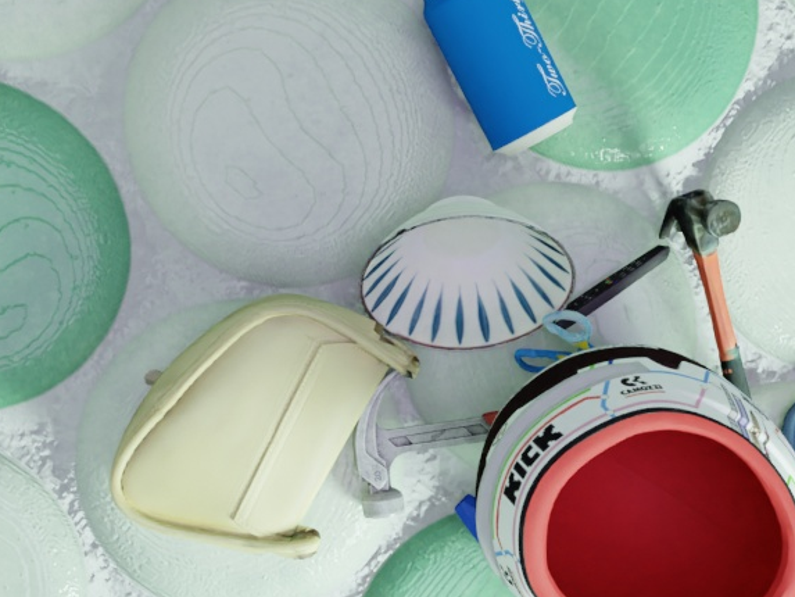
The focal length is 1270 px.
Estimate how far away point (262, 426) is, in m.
0.998
